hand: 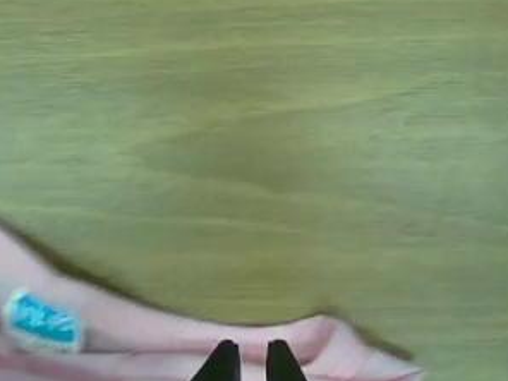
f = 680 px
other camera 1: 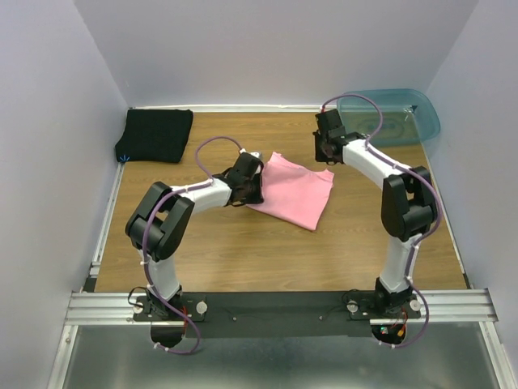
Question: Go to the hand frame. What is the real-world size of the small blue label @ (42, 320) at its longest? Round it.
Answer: Roughly 1 in.

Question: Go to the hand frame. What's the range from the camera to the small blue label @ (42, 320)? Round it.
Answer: Roughly 8 in.

